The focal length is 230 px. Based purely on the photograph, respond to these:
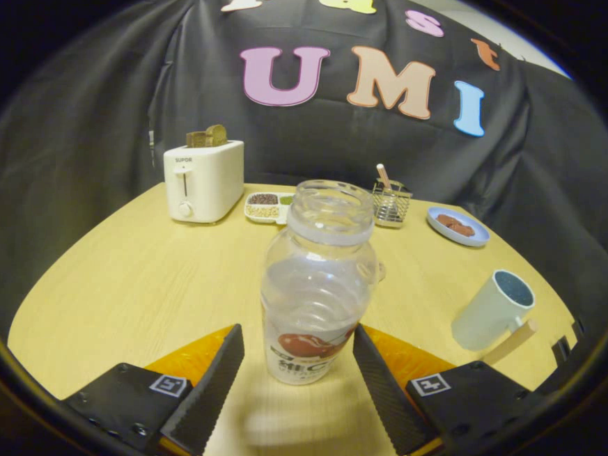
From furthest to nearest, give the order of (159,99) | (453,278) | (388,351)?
(159,99) → (453,278) → (388,351)

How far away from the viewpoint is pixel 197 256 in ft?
1.07

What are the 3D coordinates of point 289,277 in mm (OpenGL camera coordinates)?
(-7, -25, -100)

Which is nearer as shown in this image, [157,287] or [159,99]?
[157,287]

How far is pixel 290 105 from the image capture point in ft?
2.17

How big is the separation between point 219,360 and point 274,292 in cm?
5.0

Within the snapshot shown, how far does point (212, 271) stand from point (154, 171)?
63.7cm

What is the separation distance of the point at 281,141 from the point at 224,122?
0.703 feet

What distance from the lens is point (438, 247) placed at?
0.47 m

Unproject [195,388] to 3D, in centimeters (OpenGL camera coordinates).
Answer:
(-4.5, -7.3, -6.2)

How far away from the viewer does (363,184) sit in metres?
0.81

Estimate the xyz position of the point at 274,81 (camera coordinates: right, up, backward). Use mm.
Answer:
(-98, 565, -606)

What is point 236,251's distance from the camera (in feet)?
1.16

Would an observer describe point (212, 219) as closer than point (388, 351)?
No

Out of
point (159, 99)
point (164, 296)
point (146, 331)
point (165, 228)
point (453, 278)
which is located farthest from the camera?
point (159, 99)

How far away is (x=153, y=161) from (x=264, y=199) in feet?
1.71

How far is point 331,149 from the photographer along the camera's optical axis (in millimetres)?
749

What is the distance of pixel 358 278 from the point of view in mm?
102

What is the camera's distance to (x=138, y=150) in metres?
0.58

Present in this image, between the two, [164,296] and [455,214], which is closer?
[164,296]

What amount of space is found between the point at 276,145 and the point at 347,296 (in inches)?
28.95

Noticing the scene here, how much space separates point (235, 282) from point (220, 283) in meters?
0.02

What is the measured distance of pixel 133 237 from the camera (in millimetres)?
345
